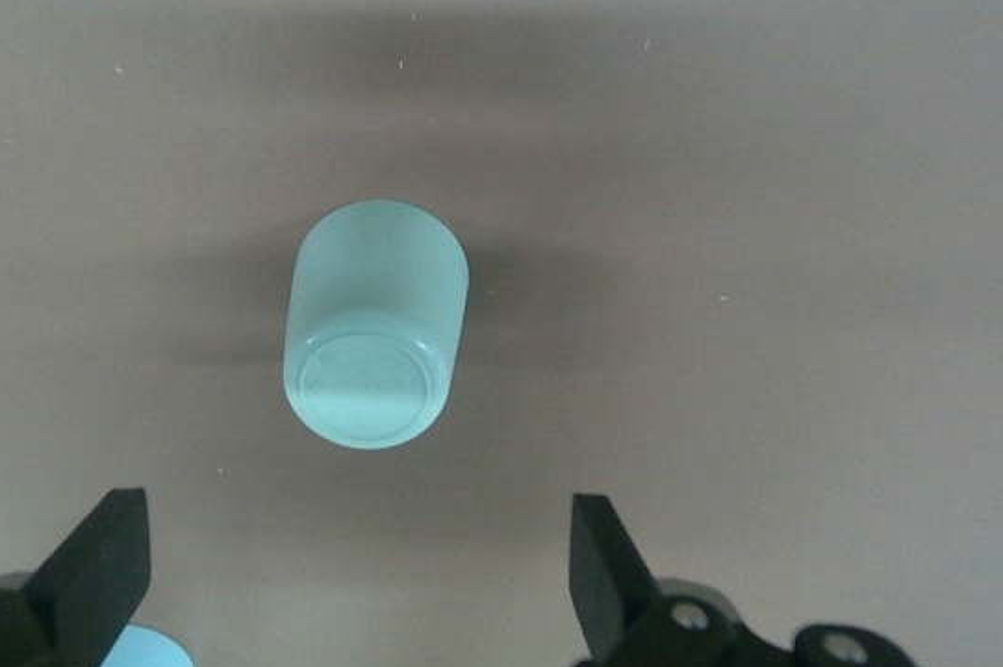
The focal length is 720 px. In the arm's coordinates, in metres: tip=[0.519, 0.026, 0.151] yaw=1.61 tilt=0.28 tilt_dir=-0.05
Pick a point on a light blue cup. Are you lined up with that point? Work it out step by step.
Light blue cup: pixel (379, 291)
Spot straight below the gripper: (384, 345)
Offset right in the picture: about -0.003 m
Offset up in the picture: about 0.010 m
Picture right, in the arm's axes = (cos(yaw), sin(yaw)) = (cos(1.61), sin(1.61)) = (-0.039, 0.999)
Picture up, in the arm's axes = (-sin(yaw), cos(yaw)) = (-0.999, -0.039)
Move = offset right * picture right + offset up * picture up = -0.003 * (-0.039, 0.999) + 0.010 * (-0.999, -0.039) = (-0.010, -0.003) m
Goal = tip + move = (0.519, 0.026) + (-0.010, -0.003) = (0.509, 0.023) m
Distance to move = sqrt((-0.010)^2 + (-0.003)^2) = 0.010 m
Lined up (within 0.02 m)? 0.010 < 0.02, so yes
